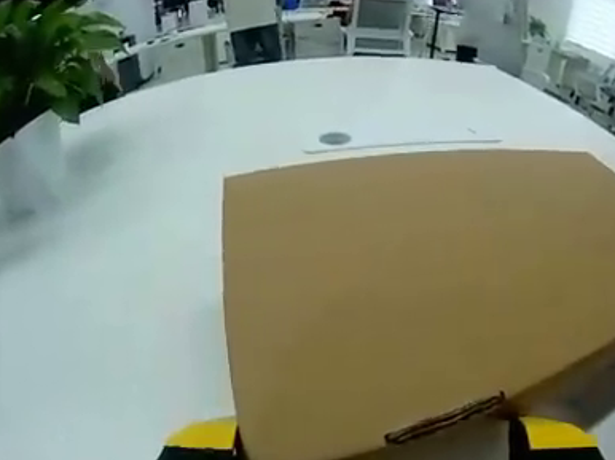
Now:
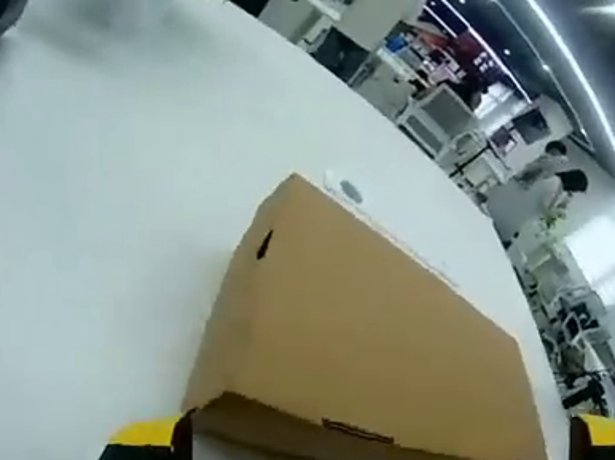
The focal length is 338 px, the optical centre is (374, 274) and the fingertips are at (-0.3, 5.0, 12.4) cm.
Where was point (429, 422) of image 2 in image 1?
[546, 323]
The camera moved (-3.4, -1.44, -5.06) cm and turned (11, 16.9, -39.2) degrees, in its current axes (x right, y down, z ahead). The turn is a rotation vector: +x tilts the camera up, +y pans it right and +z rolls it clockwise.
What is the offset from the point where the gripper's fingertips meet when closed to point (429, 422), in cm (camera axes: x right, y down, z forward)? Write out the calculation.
Same point in image 1: (546, 323)
Lens distortion: large, but it mostly cancels out here
With the camera's turn undone = (546, 323) rotated by (-11, -16.9, 39.2) degrees = (360, 447)
Shift in x = 360 - 429 = -69 px
Pixels from centre = 360 - 374 = -14 px
Depth = (focal length · move right - pixels from centre · move ahead) / shift = (338 · (-3.4) - (-14) · (-5.06)) / (-69) = (-1149.2 - 70.84) / (-69) = -1220.04 / (-69) = 17.7 cm
Right of the camera ≈ 3.1 cm
Down from the camera ≈ 8.4 cm
From the fingertips = (right, down, depth) - fingertips = (3.1, 8.4, 17.7) - (-0.3, 5.0, 12.4) = (3.4, 3.4, 5.3) cm
Between the fingers? no
